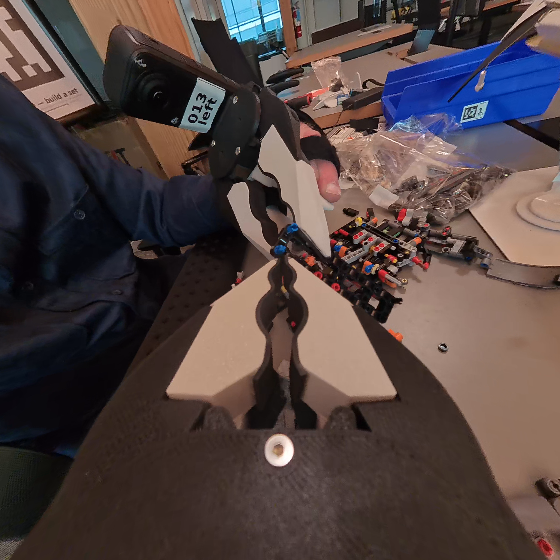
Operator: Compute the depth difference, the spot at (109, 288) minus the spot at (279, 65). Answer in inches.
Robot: -165.5 inches
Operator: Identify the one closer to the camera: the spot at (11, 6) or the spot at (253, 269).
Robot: The spot at (253, 269)
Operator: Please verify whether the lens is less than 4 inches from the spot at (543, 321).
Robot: No
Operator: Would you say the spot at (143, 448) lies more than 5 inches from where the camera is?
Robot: No
